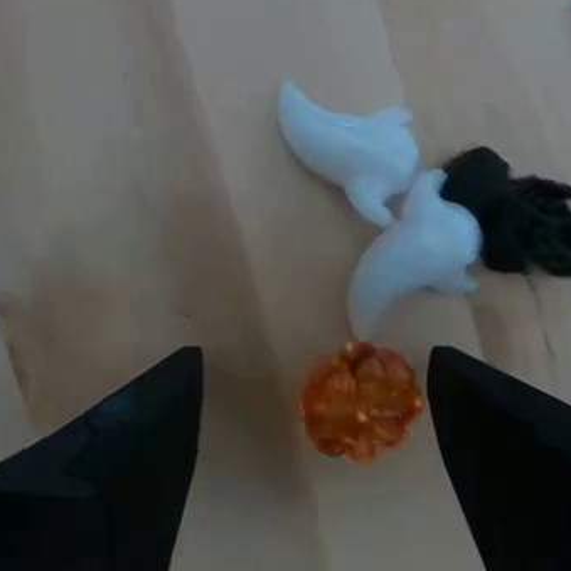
[request] Distance from the end of the fingers to the small orange trinket at (359,401), please. (Unit: centimetres) Answer in a sentence.
[reply] The fingertips are 1.2 cm from the small orange trinket at (359,401).
